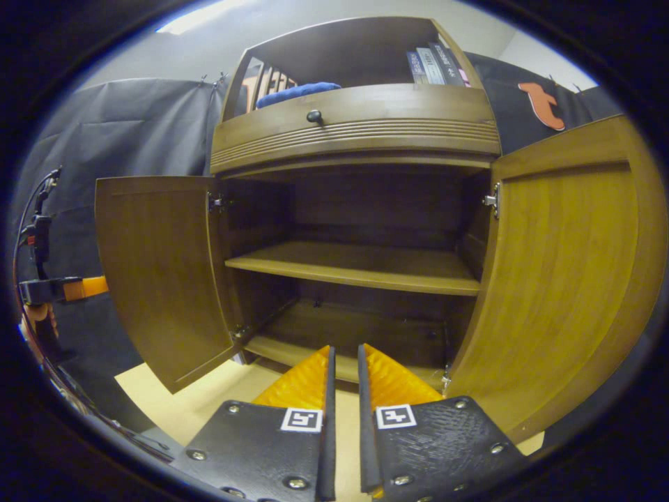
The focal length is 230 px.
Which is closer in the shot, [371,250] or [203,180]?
[203,180]

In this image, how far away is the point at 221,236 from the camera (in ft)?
1.436

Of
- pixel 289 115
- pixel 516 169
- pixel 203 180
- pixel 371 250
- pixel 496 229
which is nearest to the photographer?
pixel 516 169

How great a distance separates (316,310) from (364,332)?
196 millimetres

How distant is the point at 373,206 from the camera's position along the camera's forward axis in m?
0.587

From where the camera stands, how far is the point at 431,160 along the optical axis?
0.865 feet

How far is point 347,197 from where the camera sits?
61.0 cm

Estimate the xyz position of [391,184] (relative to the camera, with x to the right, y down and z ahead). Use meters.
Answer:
(0.151, -0.201, 0.554)

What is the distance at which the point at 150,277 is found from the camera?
0.945 ft

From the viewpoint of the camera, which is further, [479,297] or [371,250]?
[371,250]

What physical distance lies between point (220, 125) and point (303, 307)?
664 mm

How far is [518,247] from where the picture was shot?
0.182 m

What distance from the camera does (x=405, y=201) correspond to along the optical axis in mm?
550

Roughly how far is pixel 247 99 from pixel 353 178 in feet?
1.368

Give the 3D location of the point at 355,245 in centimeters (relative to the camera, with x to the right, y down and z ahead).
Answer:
(5.5, -1.5, 57.3)

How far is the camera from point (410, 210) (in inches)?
21.65

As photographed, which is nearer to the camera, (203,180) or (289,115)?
(289,115)

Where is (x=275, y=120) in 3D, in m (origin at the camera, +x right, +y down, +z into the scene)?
(-0.109, -0.269, 0.332)

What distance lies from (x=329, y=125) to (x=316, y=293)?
1.996 feet

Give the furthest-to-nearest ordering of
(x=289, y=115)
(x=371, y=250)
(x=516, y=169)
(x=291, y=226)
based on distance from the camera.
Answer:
1. (x=291, y=226)
2. (x=371, y=250)
3. (x=289, y=115)
4. (x=516, y=169)

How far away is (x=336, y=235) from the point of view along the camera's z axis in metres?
0.641

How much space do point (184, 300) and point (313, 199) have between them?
468 mm

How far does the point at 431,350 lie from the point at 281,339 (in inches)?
15.98
